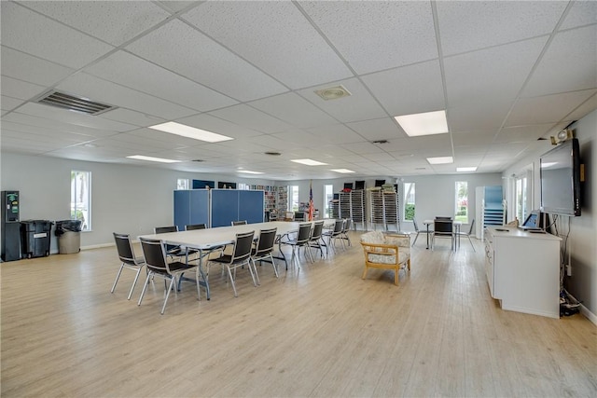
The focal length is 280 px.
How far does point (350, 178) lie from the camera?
12672 millimetres

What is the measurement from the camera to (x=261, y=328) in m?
2.98

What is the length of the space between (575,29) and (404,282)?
12.6ft

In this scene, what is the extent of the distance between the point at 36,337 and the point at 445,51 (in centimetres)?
438

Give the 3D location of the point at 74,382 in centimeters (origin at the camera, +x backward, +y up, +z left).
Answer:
(-209, -137, 167)

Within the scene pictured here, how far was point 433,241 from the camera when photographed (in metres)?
7.97

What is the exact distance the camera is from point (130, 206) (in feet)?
28.3

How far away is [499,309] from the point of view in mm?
3488

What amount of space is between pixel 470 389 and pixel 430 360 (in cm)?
39

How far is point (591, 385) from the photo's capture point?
2.08 m

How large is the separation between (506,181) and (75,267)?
38.7 feet

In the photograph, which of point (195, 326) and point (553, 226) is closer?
point (195, 326)

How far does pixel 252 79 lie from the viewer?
8.00ft

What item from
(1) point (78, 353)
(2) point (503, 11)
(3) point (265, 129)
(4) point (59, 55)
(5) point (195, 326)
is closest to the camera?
(2) point (503, 11)

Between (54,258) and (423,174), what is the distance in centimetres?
1154

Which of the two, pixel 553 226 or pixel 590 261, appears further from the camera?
pixel 553 226

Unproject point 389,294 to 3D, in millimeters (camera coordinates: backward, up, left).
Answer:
(-4094, -1388, -1327)

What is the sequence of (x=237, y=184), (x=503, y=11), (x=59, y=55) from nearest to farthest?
(x=503, y=11) → (x=59, y=55) → (x=237, y=184)

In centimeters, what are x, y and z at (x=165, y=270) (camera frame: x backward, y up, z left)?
(-350, -90, 166)

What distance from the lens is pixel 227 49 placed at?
196cm

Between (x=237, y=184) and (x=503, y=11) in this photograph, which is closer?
(x=503, y=11)

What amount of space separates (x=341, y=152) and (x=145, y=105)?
151 inches

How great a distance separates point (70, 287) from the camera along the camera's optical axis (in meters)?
4.34
